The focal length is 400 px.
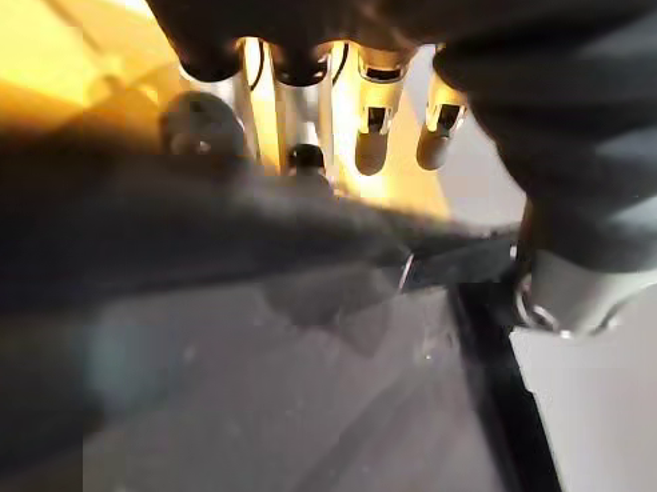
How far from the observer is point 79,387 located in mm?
102

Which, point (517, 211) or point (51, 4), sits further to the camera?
point (517, 211)

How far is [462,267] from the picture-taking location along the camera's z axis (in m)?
0.137

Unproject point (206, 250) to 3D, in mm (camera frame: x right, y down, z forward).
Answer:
(-37, 1, 126)

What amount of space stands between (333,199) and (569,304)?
0.235ft

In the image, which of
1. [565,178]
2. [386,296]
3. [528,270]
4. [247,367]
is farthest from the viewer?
[386,296]

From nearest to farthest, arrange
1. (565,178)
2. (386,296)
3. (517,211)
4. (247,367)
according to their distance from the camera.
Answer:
1. (565,178)
2. (247,367)
3. (386,296)
4. (517,211)

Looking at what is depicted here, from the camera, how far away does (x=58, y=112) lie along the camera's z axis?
15.0cm

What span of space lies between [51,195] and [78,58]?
6.1 cm

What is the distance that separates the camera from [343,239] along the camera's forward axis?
13.9 centimetres

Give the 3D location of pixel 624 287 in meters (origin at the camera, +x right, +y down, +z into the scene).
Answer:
(0.067, 0.009, 0.089)

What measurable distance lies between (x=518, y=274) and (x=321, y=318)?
0.239ft

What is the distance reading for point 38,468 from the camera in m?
0.094

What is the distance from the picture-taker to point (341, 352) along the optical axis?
160 mm

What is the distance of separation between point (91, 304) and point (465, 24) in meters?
0.101

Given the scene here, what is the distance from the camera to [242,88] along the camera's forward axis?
0.308 feet

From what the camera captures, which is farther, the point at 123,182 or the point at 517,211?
the point at 517,211

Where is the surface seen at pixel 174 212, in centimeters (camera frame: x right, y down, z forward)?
(-4.3, -0.9, 11.5)

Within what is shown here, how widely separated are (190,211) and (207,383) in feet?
0.166

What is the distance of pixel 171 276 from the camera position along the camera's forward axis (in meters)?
0.123

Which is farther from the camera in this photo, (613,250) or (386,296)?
(386,296)

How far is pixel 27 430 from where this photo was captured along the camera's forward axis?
94mm

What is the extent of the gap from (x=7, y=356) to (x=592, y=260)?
5.00 inches
